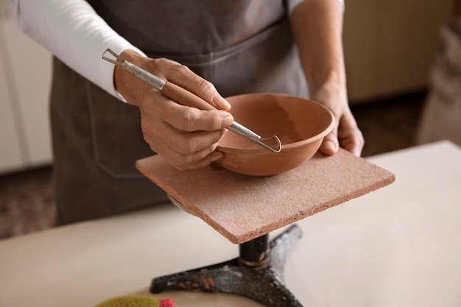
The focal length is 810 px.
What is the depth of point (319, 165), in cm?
86.9
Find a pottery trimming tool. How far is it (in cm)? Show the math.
Position in the image: (185, 97)
Edges: (104, 53), (280, 149)
Apparent size = √((280 − 104)² + (149 − 53)²) = 200 px
Actual size ≈ 19.6 cm
Depth = focal length × actual size / apparent size = 810 × 19.6 / 200 = 79.4 cm
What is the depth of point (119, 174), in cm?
107.2
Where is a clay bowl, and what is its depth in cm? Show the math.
Position in the image: (272, 121)
Edges: (219, 151), (331, 114)
Apparent size = √((331 − 219)² + (151 − 114)²) = 118 px
Actual size ≈ 13.0 cm
Depth = focal length × actual size / apparent size = 810 × 13.0 / 118 = 89.2 cm
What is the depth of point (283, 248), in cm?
94.1
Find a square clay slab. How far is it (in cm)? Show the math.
Position in the image: (264, 195)
Edges: (143, 173), (392, 180)
Apparent size = √((392 − 143)² + (180 − 173)²) = 249 px
Actual size ≈ 25.5 cm
Depth = focal length × actual size / apparent size = 810 × 25.5 / 249 = 83.0 cm
